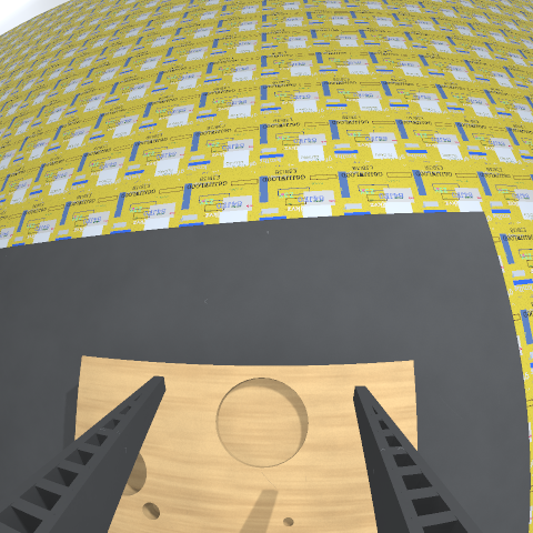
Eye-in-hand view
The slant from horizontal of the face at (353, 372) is 0 degrees.
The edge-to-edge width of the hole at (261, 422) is 0.05 metres.
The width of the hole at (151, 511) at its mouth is 0.01 metres.
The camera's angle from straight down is 25 degrees.
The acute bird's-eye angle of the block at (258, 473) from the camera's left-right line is 1 degree.
